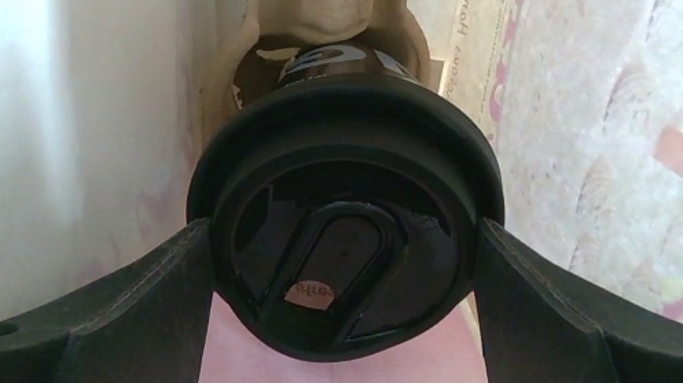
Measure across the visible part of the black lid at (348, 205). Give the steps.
True size ≈ 8.0 cm
Endpoints: (300, 85), (403, 340)
Apparent size = √((403 - 300)² + (340 - 85)²) = 275 px
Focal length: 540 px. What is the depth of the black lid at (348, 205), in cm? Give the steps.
Distance from the camera = focal length × true size / apparent size = 540 × 8.0 / 275 = 15.7 cm
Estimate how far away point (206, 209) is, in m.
0.153
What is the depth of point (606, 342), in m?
0.071
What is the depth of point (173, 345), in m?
0.108
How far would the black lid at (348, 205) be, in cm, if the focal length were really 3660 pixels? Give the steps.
Distance from the camera = focal length × true size / apparent size = 3660 × 8.0 / 275 = 106.5 cm
